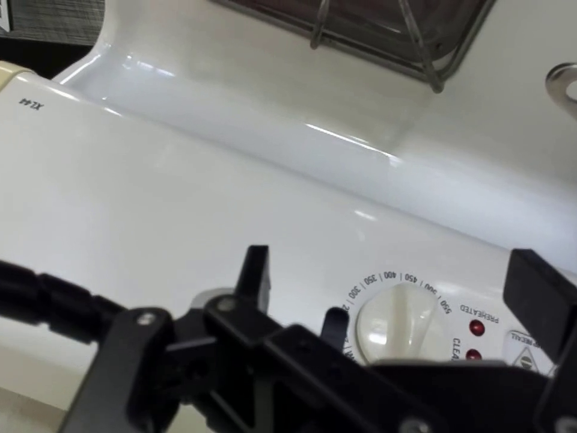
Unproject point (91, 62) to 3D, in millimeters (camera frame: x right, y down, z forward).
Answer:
(-166, -130, 378)

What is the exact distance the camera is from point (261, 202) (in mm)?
270

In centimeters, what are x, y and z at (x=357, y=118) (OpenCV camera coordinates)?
(6.2, -8.8, 39.3)

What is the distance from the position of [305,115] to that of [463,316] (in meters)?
0.227

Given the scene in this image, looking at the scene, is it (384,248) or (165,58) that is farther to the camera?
(165,58)

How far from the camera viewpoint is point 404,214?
0.283 metres

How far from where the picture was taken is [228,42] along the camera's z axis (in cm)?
38.0

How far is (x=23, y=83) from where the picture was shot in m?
0.284

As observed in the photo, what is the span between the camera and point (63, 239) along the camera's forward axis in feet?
0.791

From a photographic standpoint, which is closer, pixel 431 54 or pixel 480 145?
pixel 431 54

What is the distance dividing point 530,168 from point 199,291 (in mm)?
312

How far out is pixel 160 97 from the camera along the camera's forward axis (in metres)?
0.394

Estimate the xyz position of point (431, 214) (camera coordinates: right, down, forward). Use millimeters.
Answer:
(128, -1, 390)

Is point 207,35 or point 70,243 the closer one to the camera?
point 70,243

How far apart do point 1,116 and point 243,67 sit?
0.626 ft

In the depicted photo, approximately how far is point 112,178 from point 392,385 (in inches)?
8.98

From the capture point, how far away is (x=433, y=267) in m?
0.266

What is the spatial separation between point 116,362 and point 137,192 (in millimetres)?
181

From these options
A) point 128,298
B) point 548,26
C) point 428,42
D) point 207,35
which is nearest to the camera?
point 128,298

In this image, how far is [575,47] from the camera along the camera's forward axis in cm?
31.5

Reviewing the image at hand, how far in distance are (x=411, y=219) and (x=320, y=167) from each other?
0.131m

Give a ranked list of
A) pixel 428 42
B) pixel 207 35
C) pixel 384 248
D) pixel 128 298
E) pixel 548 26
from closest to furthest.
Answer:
pixel 128 298 < pixel 384 248 < pixel 548 26 < pixel 428 42 < pixel 207 35

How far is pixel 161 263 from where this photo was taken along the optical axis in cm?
24.3
